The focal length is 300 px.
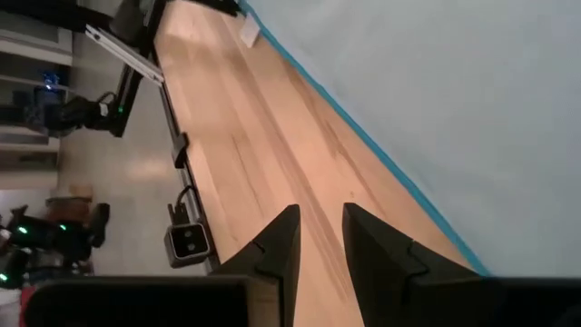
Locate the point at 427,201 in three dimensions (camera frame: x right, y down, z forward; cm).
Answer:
(8.4, 2.2, 18.1)

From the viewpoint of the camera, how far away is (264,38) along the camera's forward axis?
310 millimetres

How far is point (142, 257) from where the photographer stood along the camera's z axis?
9.282 feet

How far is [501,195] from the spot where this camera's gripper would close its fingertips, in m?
0.109

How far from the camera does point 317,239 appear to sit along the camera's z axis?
9.77 inches

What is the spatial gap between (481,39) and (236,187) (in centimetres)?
26.6

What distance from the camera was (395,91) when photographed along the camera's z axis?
199mm

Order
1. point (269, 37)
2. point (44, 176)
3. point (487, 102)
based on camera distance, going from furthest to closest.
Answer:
point (44, 176) → point (269, 37) → point (487, 102)

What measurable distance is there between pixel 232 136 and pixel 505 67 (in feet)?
0.883

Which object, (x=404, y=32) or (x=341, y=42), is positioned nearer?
(x=404, y=32)

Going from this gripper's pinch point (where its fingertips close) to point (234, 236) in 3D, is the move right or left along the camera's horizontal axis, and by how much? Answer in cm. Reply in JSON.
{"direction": "left", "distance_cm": 7.6}

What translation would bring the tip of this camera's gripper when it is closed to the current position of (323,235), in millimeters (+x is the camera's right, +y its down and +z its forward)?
(17, 40, 134)

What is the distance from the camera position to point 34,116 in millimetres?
604

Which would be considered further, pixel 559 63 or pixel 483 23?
pixel 483 23

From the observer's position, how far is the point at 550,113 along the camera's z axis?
0.456 feet

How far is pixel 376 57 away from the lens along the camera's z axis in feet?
0.689

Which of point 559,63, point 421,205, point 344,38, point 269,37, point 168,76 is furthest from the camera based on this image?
point 168,76

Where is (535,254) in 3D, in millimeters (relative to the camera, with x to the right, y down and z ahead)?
(119, 44, 142)

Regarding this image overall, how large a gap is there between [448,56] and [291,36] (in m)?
0.151

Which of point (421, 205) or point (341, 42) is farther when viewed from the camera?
point (341, 42)

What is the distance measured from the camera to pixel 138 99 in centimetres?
66.8

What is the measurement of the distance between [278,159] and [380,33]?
14.2 centimetres

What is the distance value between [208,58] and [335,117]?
0.817 feet

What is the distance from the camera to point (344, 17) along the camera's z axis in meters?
0.232

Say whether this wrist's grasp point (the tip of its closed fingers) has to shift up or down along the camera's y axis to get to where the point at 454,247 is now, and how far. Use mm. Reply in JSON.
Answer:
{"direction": "down", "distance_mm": 29}

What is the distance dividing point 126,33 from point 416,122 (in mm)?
285

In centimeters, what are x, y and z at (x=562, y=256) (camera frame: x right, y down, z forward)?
(12.6, 4.2, 13.5)
